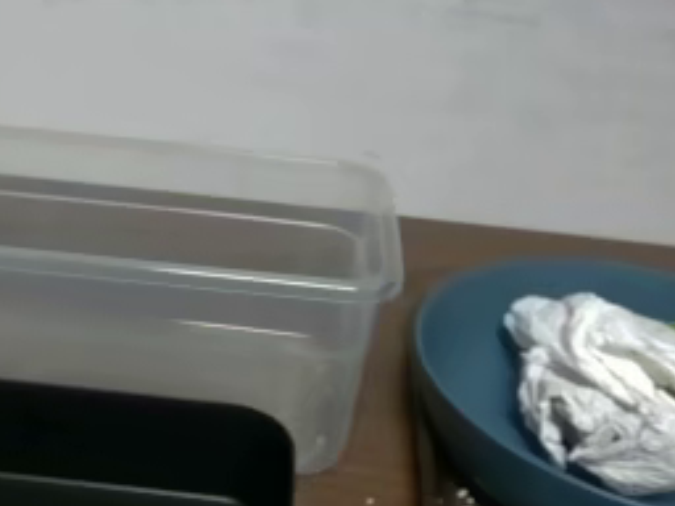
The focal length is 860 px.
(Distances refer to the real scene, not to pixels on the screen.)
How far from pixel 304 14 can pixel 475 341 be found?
0.256 meters

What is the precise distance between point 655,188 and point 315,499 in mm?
384

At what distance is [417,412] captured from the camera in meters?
0.396

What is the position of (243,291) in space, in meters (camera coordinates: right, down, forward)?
(-0.034, 0.014, 0.307)

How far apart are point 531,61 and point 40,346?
1.268 ft

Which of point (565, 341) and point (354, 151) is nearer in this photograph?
point (565, 341)

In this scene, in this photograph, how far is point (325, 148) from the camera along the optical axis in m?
0.608

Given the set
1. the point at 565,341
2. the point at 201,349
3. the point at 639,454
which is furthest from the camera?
the point at 565,341

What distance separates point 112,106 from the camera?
59.5cm

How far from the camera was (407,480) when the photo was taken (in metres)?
0.365

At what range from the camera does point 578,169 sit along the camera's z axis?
0.615 m

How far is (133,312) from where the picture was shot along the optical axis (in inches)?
12.40

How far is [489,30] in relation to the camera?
57.5 centimetres

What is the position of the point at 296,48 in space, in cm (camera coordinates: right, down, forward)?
(-2.9, -13.3, 57.9)

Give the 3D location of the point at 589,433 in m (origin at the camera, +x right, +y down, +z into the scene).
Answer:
(0.103, 0.075, 0.358)

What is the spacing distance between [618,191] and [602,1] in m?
0.130

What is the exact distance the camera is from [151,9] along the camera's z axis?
56.8 centimetres

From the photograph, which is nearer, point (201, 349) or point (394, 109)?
point (201, 349)

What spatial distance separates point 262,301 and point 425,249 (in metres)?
0.282

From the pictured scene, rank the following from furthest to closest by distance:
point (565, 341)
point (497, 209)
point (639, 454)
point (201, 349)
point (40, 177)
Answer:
point (497, 209)
point (40, 177)
point (565, 341)
point (639, 454)
point (201, 349)

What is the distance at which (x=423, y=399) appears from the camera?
1.205 feet

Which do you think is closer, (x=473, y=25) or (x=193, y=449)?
(x=193, y=449)

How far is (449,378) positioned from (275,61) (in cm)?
27.2
